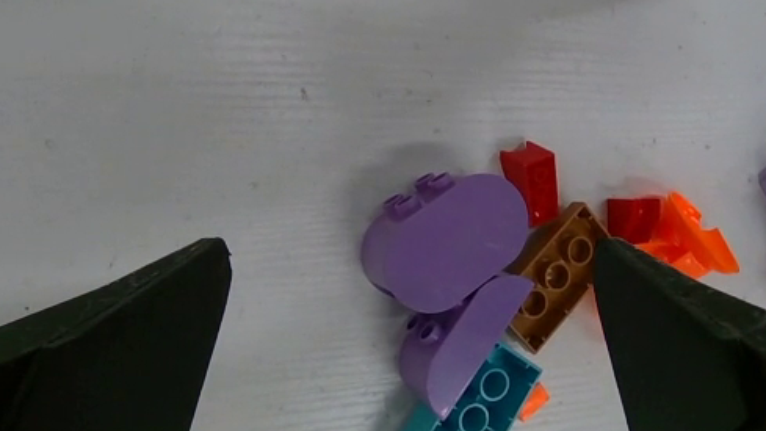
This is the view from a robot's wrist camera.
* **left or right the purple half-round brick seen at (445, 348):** right
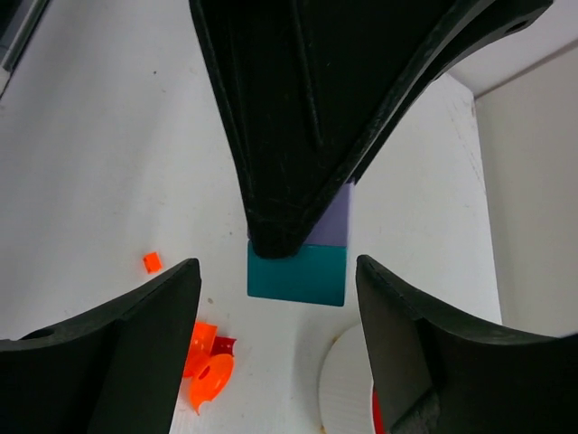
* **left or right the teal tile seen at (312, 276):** right
